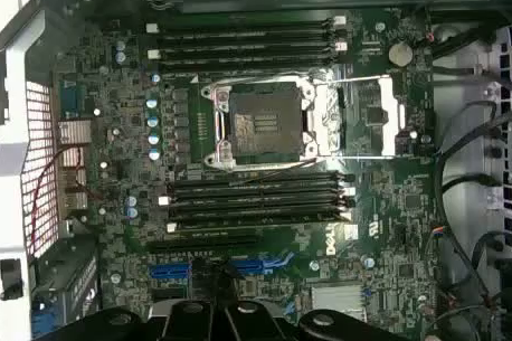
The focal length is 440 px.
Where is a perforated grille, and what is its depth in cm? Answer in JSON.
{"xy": [41, 149], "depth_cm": 28.6}
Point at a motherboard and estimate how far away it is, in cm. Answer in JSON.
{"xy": [253, 149], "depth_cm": 35.9}
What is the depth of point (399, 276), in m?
0.368
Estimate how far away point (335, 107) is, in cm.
35.8
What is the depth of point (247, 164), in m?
0.360
